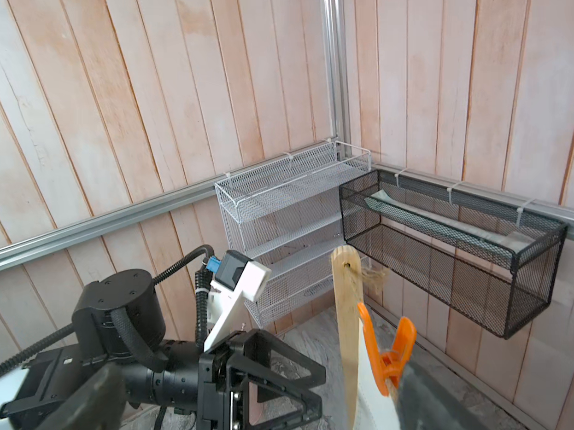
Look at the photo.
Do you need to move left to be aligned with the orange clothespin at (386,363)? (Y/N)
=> N
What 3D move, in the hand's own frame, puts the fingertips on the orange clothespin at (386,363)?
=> right by 0.085 m / down by 0.100 m / forward by 0.085 m
